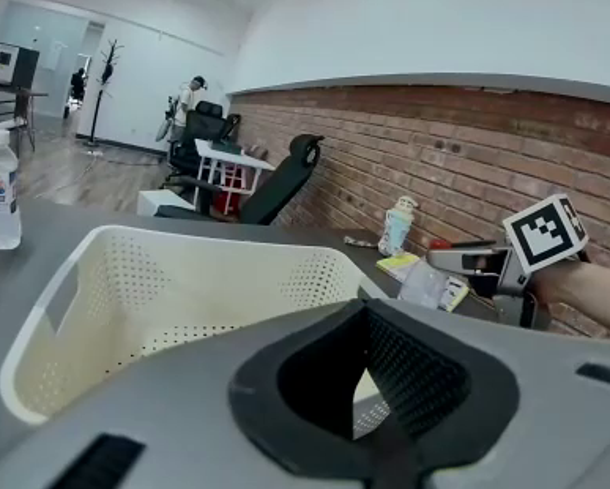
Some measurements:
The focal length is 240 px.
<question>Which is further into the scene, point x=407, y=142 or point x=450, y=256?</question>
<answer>Point x=407, y=142 is deeper.</answer>
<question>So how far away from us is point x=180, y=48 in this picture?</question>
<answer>The depth is 127.9 in.</answer>
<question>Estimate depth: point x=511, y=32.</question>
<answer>Somewhere near 13.4 in.</answer>
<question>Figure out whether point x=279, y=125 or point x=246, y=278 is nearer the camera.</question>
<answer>It looks like point x=246, y=278 is nearer.</answer>
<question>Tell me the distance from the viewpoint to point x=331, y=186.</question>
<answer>About 50.9 in from the camera.</answer>
